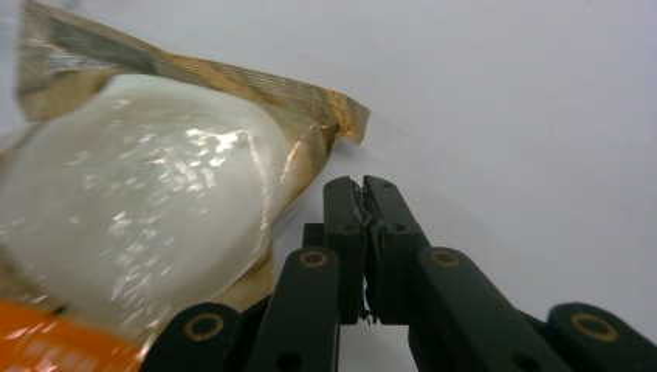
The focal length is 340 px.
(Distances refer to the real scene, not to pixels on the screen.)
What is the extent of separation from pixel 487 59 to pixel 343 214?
0.450 ft

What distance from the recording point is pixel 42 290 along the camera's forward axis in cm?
10.4

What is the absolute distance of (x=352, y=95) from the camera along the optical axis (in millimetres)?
162

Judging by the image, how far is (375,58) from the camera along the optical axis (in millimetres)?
170

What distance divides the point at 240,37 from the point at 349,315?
14.9 cm

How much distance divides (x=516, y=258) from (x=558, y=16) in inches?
5.54

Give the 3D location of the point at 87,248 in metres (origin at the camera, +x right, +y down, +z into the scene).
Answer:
(-0.079, 0.021, 0.110)

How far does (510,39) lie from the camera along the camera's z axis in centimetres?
17.8

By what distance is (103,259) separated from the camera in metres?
0.110

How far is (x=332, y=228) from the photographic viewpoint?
81 millimetres

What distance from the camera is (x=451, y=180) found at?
5.92 inches

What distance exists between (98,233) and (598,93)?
9.05 inches

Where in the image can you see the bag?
(157, 210)

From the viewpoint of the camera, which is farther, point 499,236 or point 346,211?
point 499,236

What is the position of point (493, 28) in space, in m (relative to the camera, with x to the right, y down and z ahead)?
(0.089, -0.085, 0.180)

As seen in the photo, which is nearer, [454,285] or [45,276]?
[454,285]

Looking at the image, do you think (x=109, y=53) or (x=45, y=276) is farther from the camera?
(x=109, y=53)

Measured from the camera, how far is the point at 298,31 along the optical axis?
0.568 feet
